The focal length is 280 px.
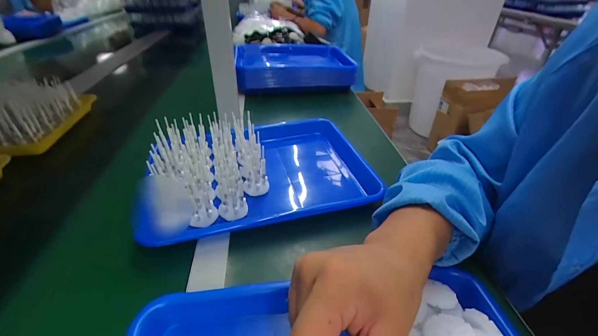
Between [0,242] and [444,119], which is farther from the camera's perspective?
[444,119]

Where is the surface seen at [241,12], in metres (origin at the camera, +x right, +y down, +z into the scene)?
(-0.277, -0.747, 1.369)

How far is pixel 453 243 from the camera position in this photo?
29.2cm

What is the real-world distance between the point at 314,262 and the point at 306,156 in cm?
33.4

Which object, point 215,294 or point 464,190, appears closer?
point 215,294

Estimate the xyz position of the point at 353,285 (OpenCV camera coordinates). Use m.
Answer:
(0.032, 0.069, 0.167)

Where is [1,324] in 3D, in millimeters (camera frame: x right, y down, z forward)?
(-579, 304, 553)

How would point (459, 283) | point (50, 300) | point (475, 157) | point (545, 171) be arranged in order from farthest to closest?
point (50, 300), point (475, 157), point (459, 283), point (545, 171)

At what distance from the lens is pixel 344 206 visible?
38.4cm

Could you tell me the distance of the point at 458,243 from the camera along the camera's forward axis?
288 millimetres

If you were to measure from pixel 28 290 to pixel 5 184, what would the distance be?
0.755 feet

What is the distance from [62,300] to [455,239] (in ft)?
2.541

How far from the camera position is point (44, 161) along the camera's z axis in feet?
1.817

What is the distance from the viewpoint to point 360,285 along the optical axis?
16.9 centimetres

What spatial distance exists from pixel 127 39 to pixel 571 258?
2.700 m

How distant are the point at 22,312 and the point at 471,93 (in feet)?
6.373

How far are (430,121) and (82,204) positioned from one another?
2.374 meters

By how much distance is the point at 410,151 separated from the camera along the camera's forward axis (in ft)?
5.913

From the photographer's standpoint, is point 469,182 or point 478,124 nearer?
point 469,182

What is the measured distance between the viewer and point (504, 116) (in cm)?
30.5

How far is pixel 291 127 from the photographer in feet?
1.818

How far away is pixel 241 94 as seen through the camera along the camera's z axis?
2.457 ft

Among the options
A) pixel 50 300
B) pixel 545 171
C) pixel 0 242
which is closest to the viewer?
pixel 545 171
